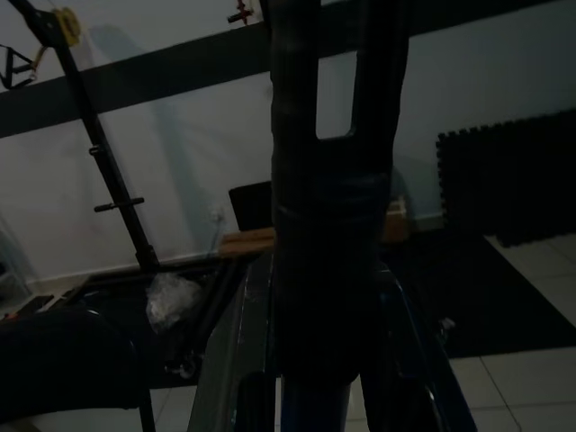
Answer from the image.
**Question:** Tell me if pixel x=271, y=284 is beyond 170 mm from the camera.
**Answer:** no

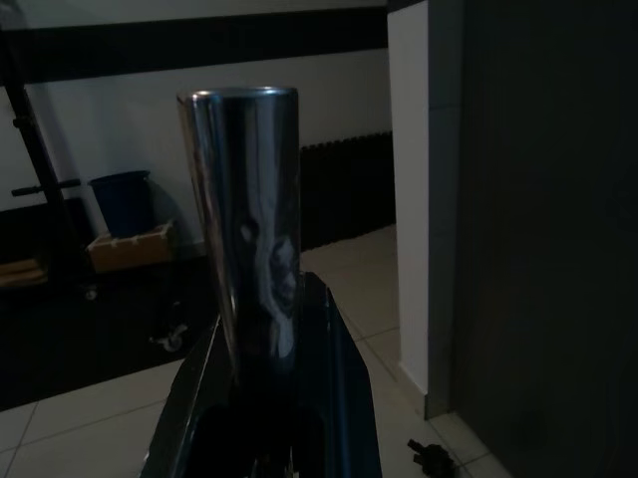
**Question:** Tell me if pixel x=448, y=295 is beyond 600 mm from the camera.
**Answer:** yes

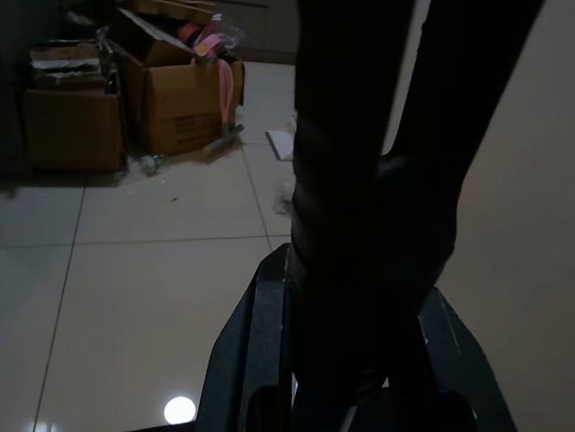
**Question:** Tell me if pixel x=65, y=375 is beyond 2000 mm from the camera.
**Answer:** no

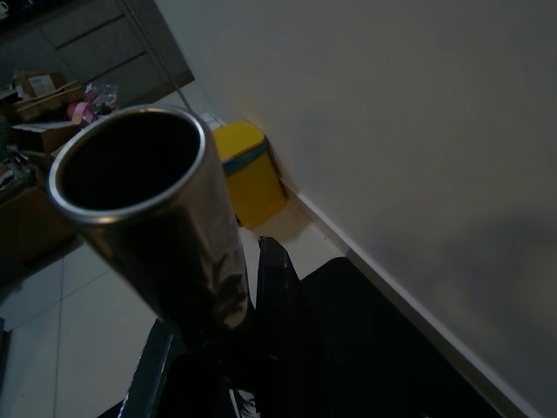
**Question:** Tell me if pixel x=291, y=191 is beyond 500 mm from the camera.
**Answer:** yes

